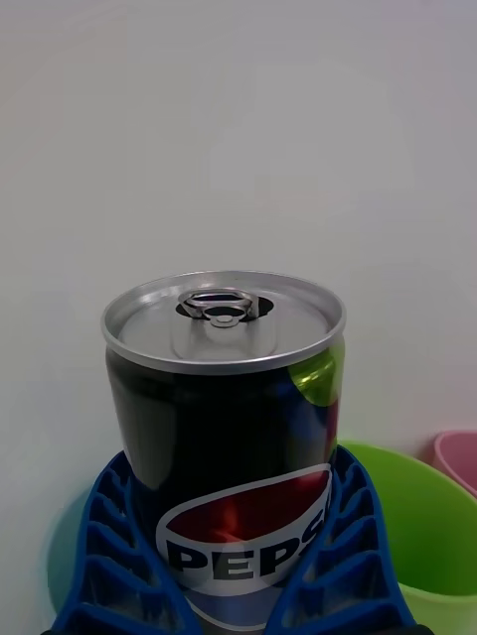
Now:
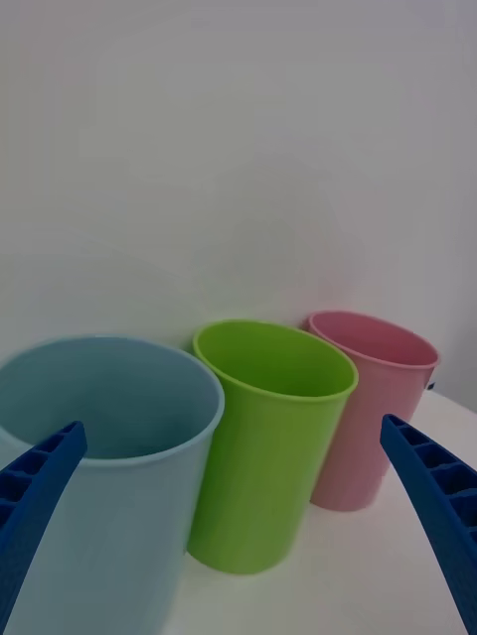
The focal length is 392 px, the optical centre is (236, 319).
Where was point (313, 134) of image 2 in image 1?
[445, 232]
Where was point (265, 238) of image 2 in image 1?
[381, 349]
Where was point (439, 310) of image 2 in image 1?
out of view
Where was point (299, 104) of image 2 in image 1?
[428, 201]
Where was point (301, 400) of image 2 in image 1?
[428, 596]
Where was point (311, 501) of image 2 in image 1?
out of view
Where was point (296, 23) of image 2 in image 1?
[427, 117]
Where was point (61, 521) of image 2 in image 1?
out of view
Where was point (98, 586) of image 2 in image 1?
out of view
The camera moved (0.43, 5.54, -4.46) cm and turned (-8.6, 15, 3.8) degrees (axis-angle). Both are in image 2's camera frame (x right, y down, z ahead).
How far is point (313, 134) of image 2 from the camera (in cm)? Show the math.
Match in image 1: (445, 232)
Lens distortion: small
Without the rotation = (445, 232) rotated by (8.6, -15, -3.8) degrees = (326, 169)
Shift in y = 169 - 134 = 35 px
Pixels from centre = 169 - 319 = -150 px
Depth = (focal length · move down - pixels from centre · move ahead) / shift = (392 · 5.54 - (-150) · (-4.46)) / 35 = (2171.68 - 669) / 35 = 1502.68 / 35 = 42.9 cm
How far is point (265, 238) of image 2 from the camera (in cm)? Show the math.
Match in image 1: (381, 349)
Lens distortion: small
Without the rotation = (381, 349) rotated by (8.6, -15, -3.8) degrees = (272, 284)
Shift in y = 284 - 238 = 46 px
Pixels from centre = 284 - 319 = -35 px
Depth = (focal length · move down - pixels from centre · move ahead) / shift = (392 · 5.54 - (-35) · (-4.46)) / 46 = (2171.68 - 156.1) / 46 = 2015.58 / 46 = 43.8 cm
